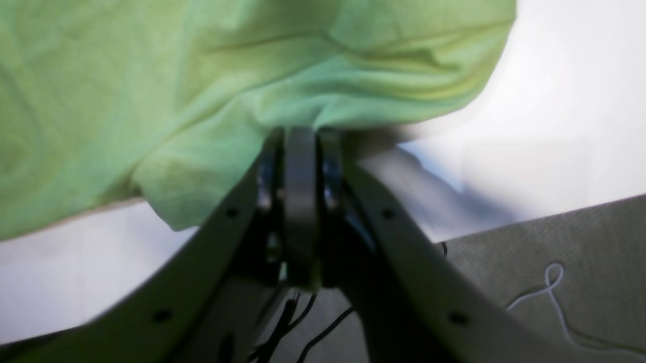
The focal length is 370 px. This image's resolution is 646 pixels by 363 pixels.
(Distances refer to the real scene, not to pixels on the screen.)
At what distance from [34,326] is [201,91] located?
0.911ft

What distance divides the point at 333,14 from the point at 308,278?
0.097m

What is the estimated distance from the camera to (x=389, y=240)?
0.250 feet

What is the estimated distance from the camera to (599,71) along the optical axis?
5.13 inches

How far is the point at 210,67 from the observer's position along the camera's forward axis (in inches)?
6.08

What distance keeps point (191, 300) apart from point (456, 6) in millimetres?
118

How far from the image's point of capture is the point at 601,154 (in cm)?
14.0

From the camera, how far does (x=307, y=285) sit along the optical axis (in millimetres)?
99

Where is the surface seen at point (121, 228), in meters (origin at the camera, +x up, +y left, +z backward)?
(-0.028, 0.123, -0.217)

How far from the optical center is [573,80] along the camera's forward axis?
0.437ft

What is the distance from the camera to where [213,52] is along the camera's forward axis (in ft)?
0.494

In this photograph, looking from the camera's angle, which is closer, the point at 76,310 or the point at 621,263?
the point at 76,310

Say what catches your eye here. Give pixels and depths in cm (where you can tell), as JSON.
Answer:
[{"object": "table", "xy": [615, 46], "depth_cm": 12.7}, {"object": "t-shirt", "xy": [83, 60]}]

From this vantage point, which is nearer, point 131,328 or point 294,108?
point 131,328

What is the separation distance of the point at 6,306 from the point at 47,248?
0.344ft

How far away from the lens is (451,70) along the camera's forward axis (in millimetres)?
131

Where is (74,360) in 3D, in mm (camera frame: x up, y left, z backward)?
(-24, 34, -48)

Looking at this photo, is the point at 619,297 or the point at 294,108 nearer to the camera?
the point at 294,108
